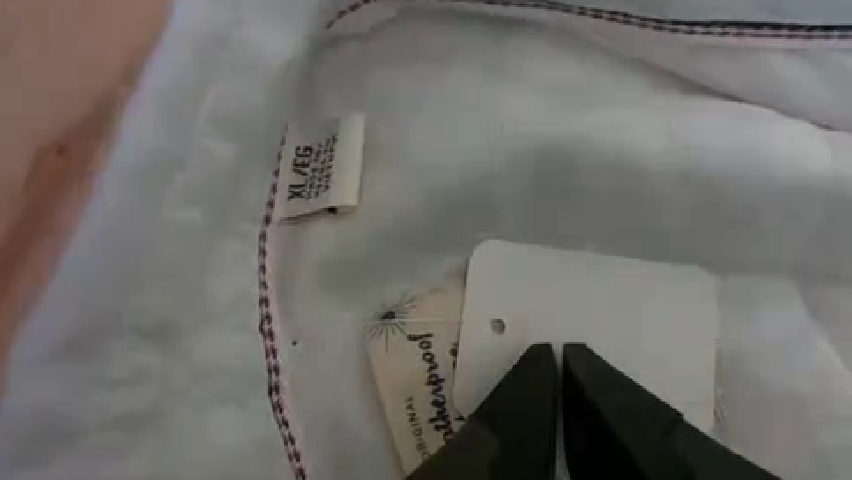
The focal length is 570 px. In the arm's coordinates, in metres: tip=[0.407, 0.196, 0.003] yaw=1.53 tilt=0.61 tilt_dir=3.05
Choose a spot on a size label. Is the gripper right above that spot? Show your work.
Size label: pixel (321, 165)
Where the gripper would land: (558, 368)
Error right in the picture ≈ -0.046 m
Error up in the picture ≈ 0.039 m
Picture right, in the arm's axes = (cos(yaw), sin(yaw)) = (cos(1.53), sin(1.53)) = (0.041, 0.999)
Picture up, in the arm's axes = (-sin(yaw), cos(yaw)) = (-0.999, 0.041)
Move = error right × picture right + error up × picture up = -0.046 × (0.041, 0.999) + 0.039 × (-0.999, 0.041) = (-0.041, -0.044) m
Goal = tip + move = (0.407, 0.196) + (-0.041, -0.044) = (0.366, 0.152) m
Length of the move = √((-0.041)² + (-0.044)²) = 0.060 m
Lined up (within 0.02 m)? 0.060 ≥ 0.02, so no
